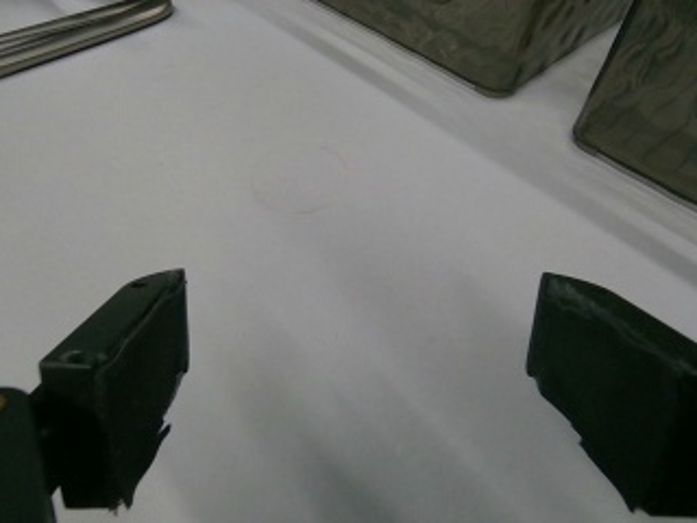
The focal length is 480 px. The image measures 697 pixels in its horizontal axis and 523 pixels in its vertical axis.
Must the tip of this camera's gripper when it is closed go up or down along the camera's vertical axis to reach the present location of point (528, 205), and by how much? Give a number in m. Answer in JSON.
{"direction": "up", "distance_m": 0.027}

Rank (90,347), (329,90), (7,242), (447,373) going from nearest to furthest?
(90,347), (447,373), (7,242), (329,90)

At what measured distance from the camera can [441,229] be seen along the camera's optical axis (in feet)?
0.567

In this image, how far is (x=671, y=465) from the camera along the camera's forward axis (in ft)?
0.228

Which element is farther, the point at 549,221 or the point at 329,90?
the point at 329,90

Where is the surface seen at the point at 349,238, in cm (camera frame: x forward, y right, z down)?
(17.1, 0.0, -0.8)

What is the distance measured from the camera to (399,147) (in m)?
0.198

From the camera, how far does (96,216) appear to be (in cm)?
17.8

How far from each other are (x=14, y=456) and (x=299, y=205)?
0.458 feet

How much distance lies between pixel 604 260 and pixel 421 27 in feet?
0.441

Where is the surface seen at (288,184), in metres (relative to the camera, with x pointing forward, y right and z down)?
(0.187, -0.024, -0.031)

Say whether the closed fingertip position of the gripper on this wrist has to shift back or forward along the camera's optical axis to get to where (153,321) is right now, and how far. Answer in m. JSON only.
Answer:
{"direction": "back", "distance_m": 0.038}

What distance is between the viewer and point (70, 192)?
0.608 feet

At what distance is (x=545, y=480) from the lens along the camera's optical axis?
0.409 feet

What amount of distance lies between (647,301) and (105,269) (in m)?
0.181

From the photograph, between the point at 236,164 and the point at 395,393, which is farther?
the point at 236,164

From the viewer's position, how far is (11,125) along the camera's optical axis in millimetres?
211

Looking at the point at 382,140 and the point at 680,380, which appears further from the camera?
the point at 382,140

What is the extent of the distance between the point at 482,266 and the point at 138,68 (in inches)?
7.78

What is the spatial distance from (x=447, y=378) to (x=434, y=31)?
0.525 ft

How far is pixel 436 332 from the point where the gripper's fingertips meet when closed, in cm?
4.8

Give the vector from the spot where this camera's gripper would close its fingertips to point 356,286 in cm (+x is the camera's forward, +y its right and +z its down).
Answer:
(4.6, 0.2, 0.2)

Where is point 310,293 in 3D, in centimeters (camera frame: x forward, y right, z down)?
(15.8, -1.3, 1.1)

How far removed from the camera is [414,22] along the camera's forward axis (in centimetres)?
22.4

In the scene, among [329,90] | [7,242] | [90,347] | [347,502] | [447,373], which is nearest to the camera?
[90,347]

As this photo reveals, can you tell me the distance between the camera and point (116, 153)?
0.653 ft
